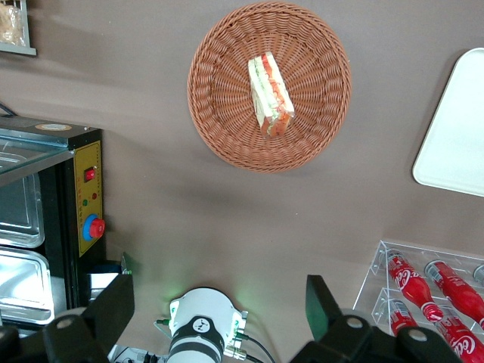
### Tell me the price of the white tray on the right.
I can't tell its price from the photo.

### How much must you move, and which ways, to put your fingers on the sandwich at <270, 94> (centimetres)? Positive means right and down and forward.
[+5.7, -14.6, +34.5]

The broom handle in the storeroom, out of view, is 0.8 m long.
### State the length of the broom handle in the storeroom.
The broom handle is 0.8 m long.

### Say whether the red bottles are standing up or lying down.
Lying down.

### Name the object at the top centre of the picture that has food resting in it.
It is a round, brown woven basket.

